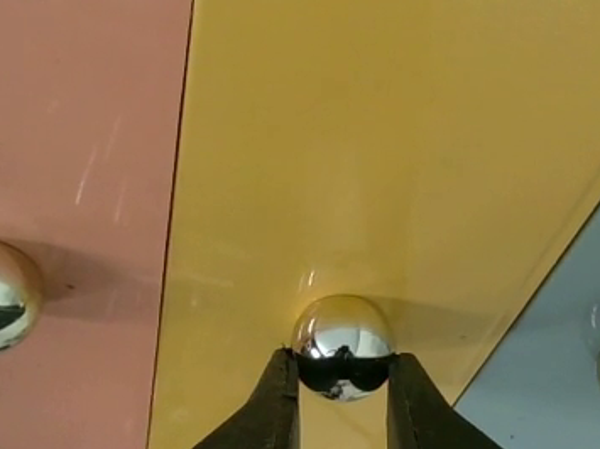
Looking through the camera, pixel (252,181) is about 121 mm away.
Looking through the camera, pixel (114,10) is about 101 mm away.
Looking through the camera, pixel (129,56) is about 106 mm away.
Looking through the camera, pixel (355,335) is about 135 mm away.
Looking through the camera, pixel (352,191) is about 122 mm away.
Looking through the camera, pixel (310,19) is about 101 mm away.
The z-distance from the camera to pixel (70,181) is 122 mm.
